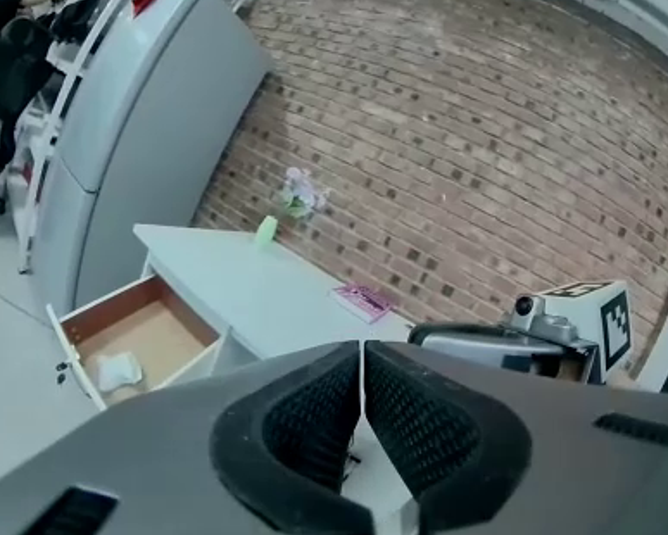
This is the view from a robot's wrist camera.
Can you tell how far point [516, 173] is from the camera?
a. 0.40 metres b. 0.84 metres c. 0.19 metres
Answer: b. 0.84 metres
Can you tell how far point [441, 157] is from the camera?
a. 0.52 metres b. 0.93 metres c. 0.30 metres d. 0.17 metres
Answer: b. 0.93 metres
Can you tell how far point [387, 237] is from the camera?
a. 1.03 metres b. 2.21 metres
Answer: a. 1.03 metres
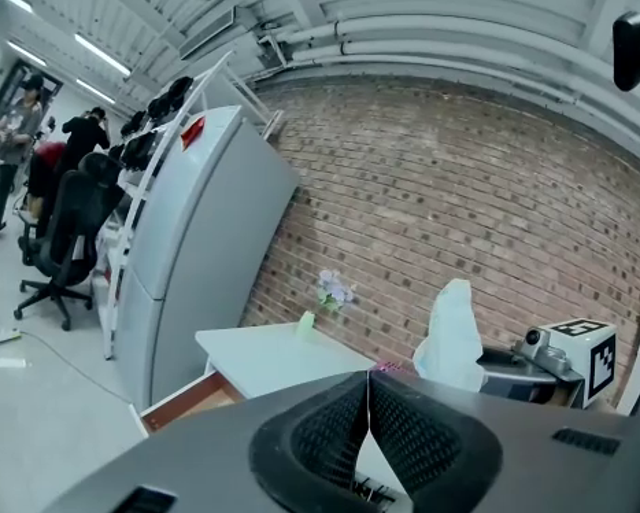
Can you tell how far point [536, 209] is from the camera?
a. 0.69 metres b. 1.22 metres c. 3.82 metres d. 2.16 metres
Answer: a. 0.69 metres
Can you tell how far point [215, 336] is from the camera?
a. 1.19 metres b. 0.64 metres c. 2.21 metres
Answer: b. 0.64 metres
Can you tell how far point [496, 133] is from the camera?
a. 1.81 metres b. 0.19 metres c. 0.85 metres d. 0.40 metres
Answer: c. 0.85 metres
